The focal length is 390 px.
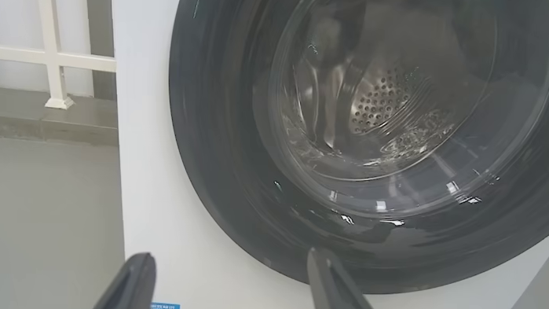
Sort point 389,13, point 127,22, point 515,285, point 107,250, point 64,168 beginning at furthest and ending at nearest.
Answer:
point 64,168 → point 107,250 → point 515,285 → point 389,13 → point 127,22

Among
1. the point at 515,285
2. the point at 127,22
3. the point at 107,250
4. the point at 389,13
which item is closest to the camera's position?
the point at 127,22

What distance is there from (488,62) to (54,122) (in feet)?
3.28

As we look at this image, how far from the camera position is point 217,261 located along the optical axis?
48.6 centimetres

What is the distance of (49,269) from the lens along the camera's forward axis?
67.5 cm

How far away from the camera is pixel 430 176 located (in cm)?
50.3

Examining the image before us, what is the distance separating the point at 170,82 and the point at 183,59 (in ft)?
0.09

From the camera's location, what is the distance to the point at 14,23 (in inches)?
36.79

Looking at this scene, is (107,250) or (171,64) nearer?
(171,64)

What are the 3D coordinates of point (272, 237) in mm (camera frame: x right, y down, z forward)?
(-3, 98, 445)

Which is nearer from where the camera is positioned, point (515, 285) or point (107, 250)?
point (515, 285)

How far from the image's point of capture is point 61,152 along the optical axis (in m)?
1.04

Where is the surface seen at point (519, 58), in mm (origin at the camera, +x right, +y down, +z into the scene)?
(257, -100, 436)

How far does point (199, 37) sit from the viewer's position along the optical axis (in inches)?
13.66

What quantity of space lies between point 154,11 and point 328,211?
0.942 ft

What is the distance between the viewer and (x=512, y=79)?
0.45 meters

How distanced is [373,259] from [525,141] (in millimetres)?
214

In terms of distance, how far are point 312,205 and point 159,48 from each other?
0.791 feet

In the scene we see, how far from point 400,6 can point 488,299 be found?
44.8cm

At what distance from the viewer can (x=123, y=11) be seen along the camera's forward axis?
346 mm

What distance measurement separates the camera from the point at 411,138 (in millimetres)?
504

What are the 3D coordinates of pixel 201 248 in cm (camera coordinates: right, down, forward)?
(-9.2, 11.8, 47.2)

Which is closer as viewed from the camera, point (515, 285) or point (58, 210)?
point (515, 285)
